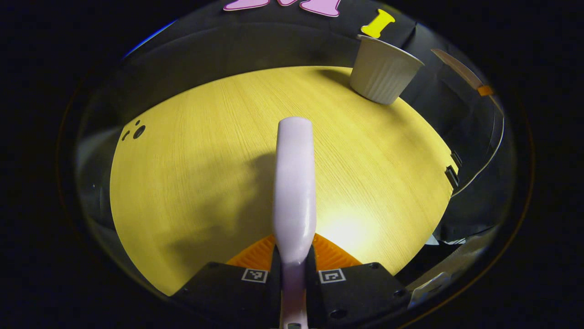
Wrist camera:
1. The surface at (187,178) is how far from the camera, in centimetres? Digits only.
20.0
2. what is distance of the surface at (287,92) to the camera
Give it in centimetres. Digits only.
32.2
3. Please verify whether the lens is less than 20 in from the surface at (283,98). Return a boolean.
true
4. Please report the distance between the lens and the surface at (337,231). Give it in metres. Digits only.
0.190
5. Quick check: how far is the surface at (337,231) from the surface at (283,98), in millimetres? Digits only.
325
